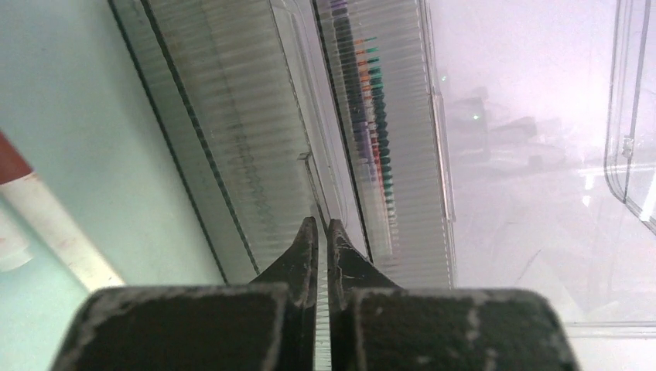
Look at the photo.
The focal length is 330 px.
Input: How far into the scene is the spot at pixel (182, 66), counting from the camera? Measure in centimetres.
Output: 17.2 centimetres or so.
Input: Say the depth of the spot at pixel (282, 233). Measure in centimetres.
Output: Roughly 20.1 centimetres.
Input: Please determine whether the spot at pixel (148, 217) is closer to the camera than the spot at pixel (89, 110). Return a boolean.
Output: false
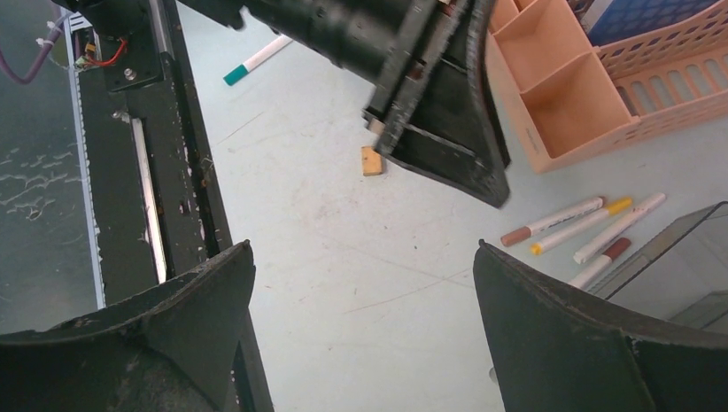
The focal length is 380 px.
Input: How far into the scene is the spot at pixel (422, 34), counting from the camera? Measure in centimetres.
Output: 20.2 centimetres or so.
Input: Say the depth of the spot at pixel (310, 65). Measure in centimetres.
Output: Roughly 48.3 centimetres.
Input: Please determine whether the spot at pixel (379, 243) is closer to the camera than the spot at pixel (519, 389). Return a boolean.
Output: false
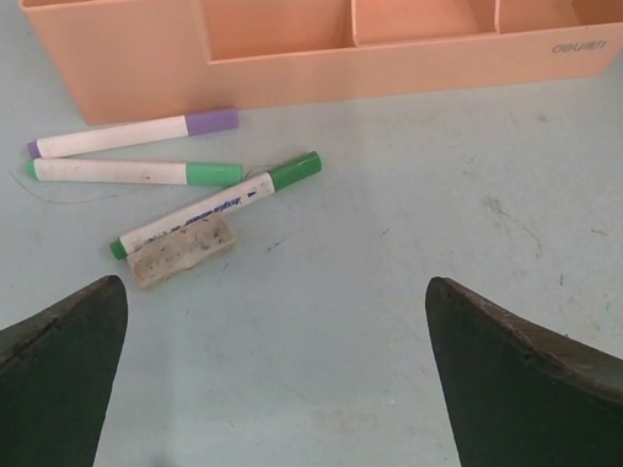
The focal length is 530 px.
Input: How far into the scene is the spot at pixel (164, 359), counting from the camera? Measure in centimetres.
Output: 25.4 centimetres or so.
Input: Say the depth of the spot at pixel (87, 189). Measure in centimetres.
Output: Roughly 29.2 centimetres.
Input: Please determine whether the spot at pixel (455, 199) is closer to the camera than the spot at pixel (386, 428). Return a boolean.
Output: false
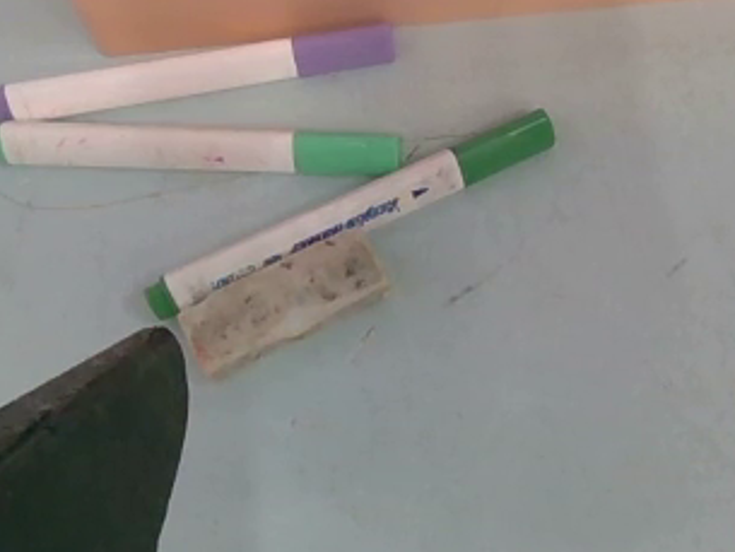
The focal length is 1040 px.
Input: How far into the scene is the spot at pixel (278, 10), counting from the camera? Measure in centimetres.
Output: 31.4 centimetres or so.
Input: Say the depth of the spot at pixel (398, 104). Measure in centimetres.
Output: Roughly 31.3 centimetres.
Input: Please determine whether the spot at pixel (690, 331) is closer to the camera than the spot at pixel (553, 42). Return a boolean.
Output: true
